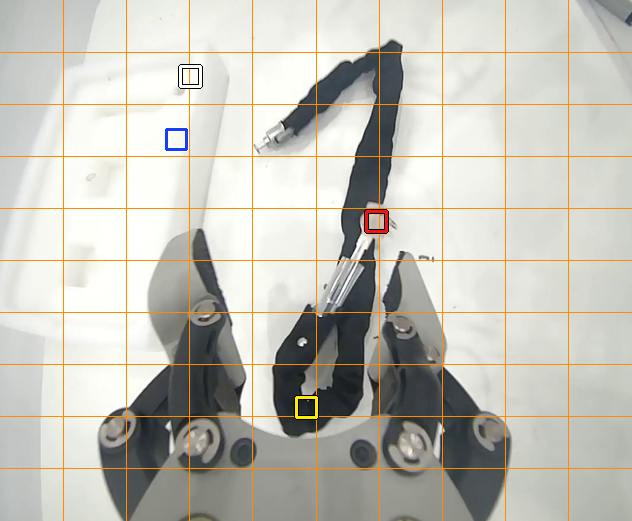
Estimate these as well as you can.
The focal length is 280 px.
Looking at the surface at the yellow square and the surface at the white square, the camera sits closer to the surface at the yellow square.
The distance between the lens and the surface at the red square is 223 millimetres.
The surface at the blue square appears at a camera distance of 251 millimetres.
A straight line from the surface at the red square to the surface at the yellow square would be 147 millimetres long.
